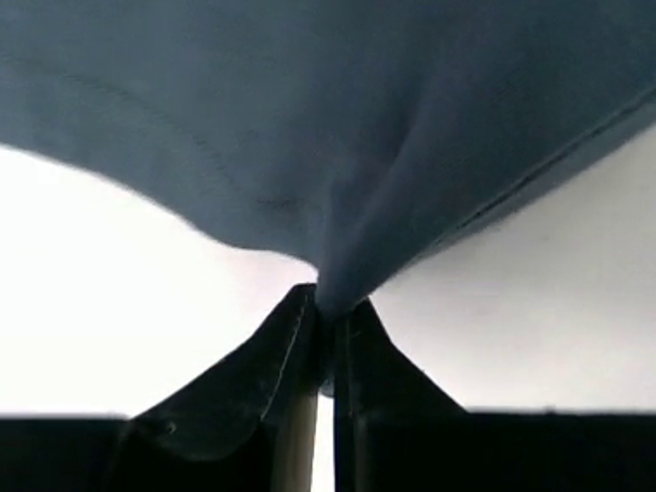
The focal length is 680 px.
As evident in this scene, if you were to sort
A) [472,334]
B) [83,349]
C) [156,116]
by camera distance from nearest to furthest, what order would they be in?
1. [156,116]
2. [472,334]
3. [83,349]

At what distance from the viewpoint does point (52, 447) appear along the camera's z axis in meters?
0.04

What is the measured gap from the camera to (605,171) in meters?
0.13

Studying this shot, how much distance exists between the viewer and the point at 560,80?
117 mm

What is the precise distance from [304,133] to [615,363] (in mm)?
94

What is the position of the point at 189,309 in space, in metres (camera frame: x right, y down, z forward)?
(-0.039, 0.018, 0.194)

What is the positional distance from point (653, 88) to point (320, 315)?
0.07 meters

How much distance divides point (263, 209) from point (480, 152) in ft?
0.18

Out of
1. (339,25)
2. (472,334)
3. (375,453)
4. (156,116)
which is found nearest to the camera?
(375,453)

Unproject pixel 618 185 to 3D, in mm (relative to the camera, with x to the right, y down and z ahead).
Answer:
(57, -12, 129)

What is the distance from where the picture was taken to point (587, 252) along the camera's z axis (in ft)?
0.47

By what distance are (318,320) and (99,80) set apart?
7.3cm

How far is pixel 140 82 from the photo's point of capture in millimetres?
144

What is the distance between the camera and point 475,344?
0.565ft

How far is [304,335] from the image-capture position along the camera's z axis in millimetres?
113

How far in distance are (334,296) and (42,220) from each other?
9.5cm

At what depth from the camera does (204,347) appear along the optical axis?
0.675 feet

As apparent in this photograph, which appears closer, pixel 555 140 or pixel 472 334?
pixel 555 140

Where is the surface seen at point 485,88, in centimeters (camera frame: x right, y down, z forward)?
(2.9, -2.9, 12.2)

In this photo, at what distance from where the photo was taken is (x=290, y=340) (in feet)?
0.36

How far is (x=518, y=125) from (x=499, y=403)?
91 millimetres

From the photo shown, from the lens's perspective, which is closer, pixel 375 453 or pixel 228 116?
pixel 375 453

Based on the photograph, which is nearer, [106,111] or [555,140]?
[555,140]
